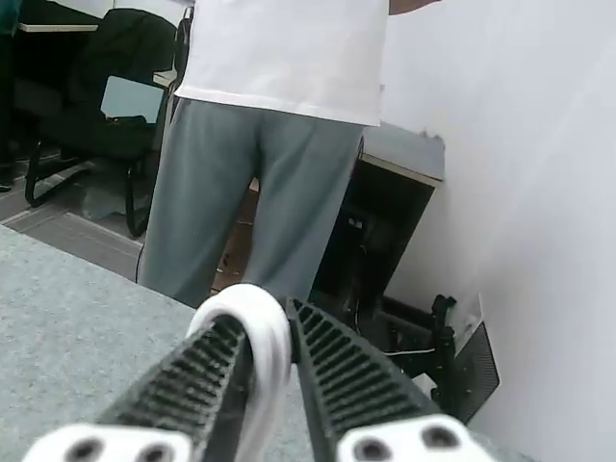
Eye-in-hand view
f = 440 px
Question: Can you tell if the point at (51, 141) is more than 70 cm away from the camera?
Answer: yes

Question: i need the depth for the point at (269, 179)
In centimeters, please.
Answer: 91.6 cm, roughly.

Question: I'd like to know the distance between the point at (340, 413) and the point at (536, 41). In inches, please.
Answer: 62.2 in or so.

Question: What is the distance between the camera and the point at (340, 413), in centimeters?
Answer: Around 8.7 cm.

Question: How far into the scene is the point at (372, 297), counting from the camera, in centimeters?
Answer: Somewhere near 174.1 cm.

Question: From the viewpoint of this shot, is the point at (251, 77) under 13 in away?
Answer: no

